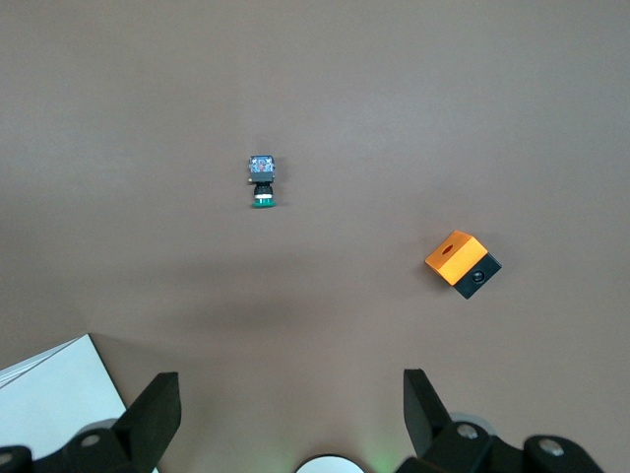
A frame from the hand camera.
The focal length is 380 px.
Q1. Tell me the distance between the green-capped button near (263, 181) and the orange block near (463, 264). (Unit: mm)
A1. 322 millimetres or so.

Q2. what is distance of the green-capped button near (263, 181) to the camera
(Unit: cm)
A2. 58.8 centimetres.

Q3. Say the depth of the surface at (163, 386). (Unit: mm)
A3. Depth: 139 millimetres.

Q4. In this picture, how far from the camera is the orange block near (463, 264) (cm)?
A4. Around 55.2 centimetres.

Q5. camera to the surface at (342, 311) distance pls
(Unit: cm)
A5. 64.5 centimetres from the camera.

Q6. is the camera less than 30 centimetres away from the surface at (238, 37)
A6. No.

